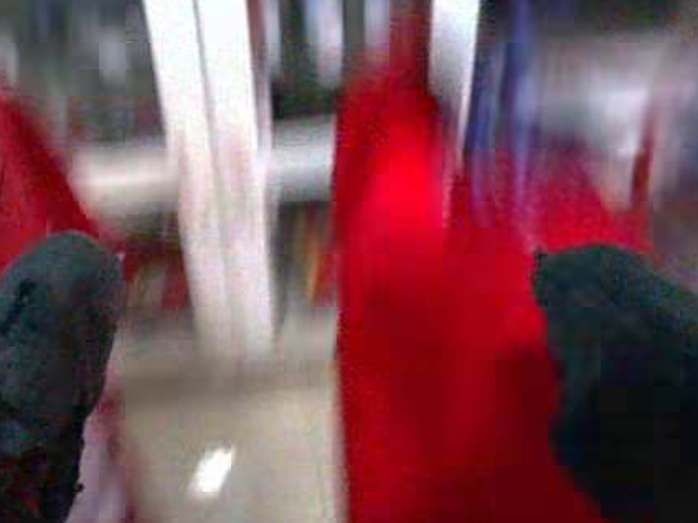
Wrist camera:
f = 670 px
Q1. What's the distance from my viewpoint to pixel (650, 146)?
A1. ~1011 mm

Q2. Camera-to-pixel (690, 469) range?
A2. ~74 mm

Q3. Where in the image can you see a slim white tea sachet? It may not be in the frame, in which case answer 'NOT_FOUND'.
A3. NOT_FOUND

